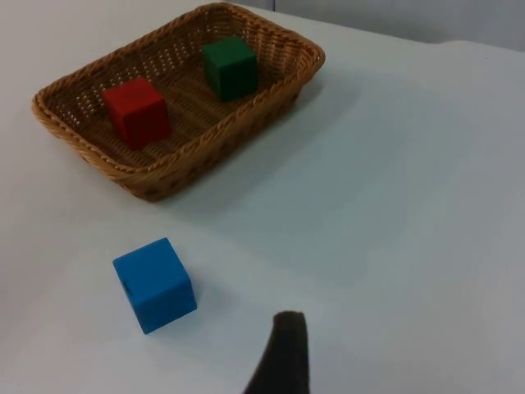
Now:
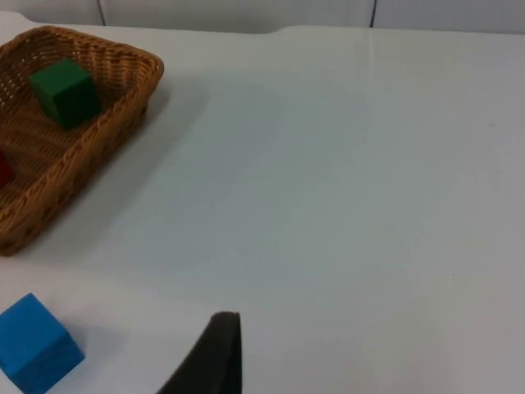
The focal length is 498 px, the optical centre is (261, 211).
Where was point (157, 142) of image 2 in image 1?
[301, 129]
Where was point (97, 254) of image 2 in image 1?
[225, 219]
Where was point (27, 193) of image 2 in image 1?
[181, 150]
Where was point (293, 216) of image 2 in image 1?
[420, 229]
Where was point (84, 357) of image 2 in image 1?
[196, 307]
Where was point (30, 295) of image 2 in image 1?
[165, 239]
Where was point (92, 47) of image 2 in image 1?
[261, 29]
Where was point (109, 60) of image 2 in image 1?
[274, 44]
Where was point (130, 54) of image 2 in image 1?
[295, 41]
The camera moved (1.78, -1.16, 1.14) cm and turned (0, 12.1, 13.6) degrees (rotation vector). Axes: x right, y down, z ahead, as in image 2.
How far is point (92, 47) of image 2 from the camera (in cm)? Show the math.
Same point in image 1: (261, 29)
Lens distortion: small
Without the rotation = (261, 29) rotated by (0, -12.1, -13.6) degrees = (110, 41)
Disparity in x = 110 - 92 = 18 px
Pixels from centre = 110 - 261 = -151 px
Depth = (focal length * move right - pixels from centre * move ahead) / disparity = (498 * 1.78 - (-151) * 1.14) / 18 = (886.44 - (-172.14)) / 18 = 1058.58 / 18 = 58.8 cm
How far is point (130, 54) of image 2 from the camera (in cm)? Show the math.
Same point in image 1: (295, 41)
Lens distortion: small
Without the rotation = (295, 41) rotated by (0, -12.1, -13.6) degrees = (148, 48)
Disparity in x = 148 - 130 = 18 px
Pixels from centre = 148 - 261 = -113 px
Depth = (focal length * move right - pixels from centre * move ahead) / disparity = (498 * 1.78 - (-113) * 1.14) / 18 = (886.44 - (-128.82)) / 18 = 1015.26 / 18 = 56.4 cm
